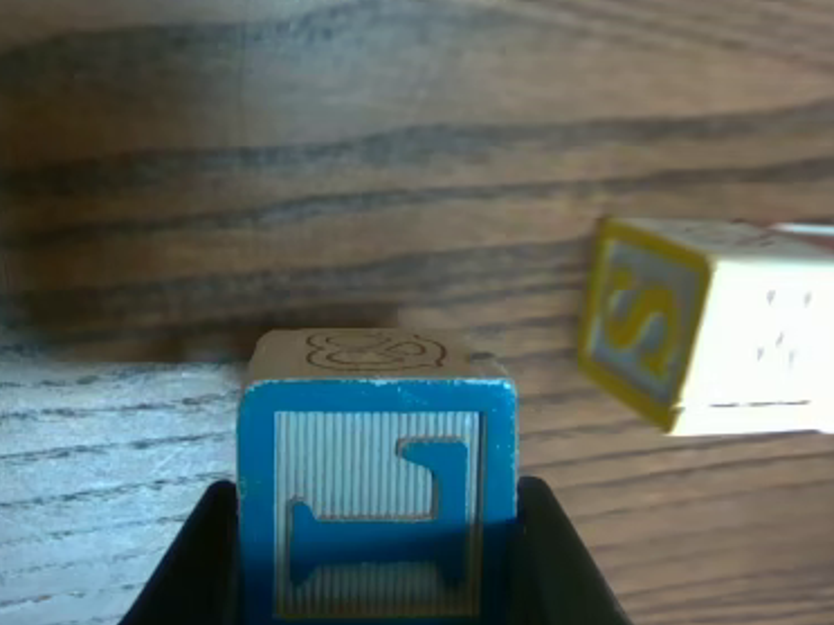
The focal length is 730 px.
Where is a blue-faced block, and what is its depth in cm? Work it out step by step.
Location: (378, 408)
Opposite edges: (241, 488), (513, 488)
Apparent span = 513 − 241 = 272 px
True span ≈ 2.8 cm
Depth = focal length × true span / apparent span = 730 × 2.8 / 272 = 7.5 cm
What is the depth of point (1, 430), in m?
0.113
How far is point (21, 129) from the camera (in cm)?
10.2
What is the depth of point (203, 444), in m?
0.124
